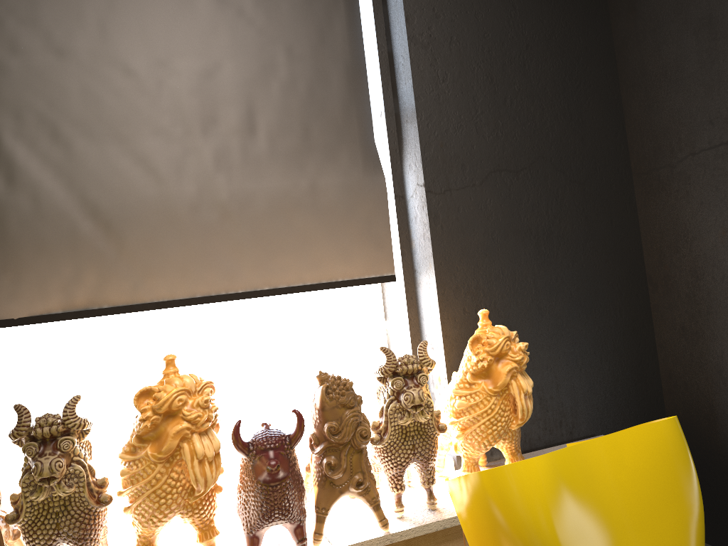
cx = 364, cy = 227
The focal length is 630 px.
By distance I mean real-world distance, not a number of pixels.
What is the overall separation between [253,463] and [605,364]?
174 cm

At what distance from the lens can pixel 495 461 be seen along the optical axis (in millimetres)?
2577

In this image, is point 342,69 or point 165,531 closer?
point 165,531

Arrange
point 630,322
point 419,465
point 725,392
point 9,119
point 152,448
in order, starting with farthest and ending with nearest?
1. point 630,322
2. point 725,392
3. point 9,119
4. point 419,465
5. point 152,448

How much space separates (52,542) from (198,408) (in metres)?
0.52

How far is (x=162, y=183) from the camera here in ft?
8.13

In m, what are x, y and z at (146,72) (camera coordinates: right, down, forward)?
(-0.87, -0.62, 2.51)

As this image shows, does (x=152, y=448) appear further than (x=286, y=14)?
No

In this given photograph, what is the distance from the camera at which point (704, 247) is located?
8.77ft

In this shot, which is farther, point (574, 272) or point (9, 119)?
point (574, 272)

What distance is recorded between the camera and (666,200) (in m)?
2.84

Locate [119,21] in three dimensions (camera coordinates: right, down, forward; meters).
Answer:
(-0.97, -0.82, 2.49)

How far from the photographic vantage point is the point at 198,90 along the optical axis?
2.57 metres

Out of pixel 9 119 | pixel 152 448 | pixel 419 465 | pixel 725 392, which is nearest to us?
pixel 152 448

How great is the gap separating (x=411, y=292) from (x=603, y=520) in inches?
55.0

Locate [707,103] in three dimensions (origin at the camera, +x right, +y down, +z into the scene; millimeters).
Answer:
(1422, -514, 2607)

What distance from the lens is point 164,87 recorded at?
8.29 ft

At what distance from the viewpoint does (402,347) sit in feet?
9.41

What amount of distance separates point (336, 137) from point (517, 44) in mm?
937

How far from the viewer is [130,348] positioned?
8.66ft

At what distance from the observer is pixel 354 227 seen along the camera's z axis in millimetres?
2736

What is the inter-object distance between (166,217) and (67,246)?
37cm

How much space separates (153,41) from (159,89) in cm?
20
